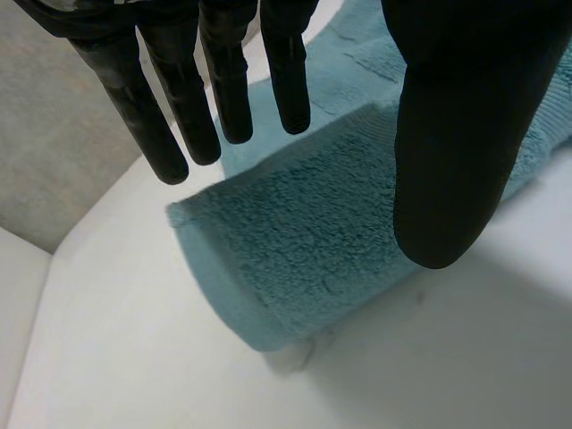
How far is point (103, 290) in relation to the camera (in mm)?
344

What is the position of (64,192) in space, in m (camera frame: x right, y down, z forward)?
(-0.380, -0.043, 0.596)

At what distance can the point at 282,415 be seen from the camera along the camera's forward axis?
142 mm

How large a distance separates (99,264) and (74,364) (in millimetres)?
131

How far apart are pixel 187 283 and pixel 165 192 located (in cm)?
18.2

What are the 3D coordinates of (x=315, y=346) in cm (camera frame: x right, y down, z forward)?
(1.2, 5.5, 15.1)

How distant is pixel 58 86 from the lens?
54.0cm

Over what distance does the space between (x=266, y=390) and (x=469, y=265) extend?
0.099m

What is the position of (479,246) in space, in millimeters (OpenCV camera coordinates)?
(74, 11, 134)

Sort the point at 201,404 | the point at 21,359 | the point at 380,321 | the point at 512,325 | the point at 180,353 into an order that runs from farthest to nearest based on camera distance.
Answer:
the point at 21,359
the point at 180,353
the point at 201,404
the point at 380,321
the point at 512,325

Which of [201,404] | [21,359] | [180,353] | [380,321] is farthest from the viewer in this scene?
[21,359]

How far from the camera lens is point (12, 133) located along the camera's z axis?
0.536 meters

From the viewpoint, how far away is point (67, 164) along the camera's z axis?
1.910 ft

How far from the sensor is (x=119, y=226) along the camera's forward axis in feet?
1.433

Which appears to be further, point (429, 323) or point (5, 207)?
point (5, 207)

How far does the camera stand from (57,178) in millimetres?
584

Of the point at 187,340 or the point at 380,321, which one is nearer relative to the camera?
the point at 380,321

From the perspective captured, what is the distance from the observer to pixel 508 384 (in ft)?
0.342

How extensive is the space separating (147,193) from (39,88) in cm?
27.8

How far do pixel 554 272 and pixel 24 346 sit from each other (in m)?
0.498

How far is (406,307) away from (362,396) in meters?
0.037

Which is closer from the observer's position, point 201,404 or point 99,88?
point 201,404

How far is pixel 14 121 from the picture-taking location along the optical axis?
0.532 metres
